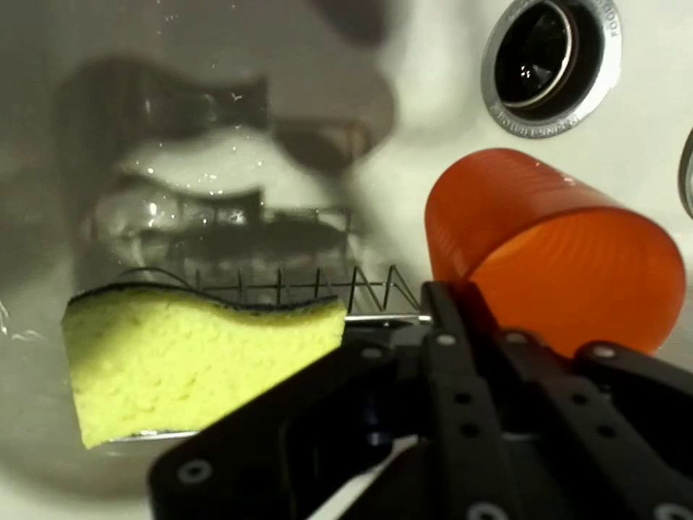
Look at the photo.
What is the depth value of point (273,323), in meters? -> 0.233 meters
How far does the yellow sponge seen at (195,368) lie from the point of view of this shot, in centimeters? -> 23.0 centimeters
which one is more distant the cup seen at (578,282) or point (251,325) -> point (251,325)
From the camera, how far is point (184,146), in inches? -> 13.6 inches
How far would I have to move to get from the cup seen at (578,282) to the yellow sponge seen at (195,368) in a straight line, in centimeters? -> 16.0 centimeters
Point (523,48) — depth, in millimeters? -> 392 millimeters
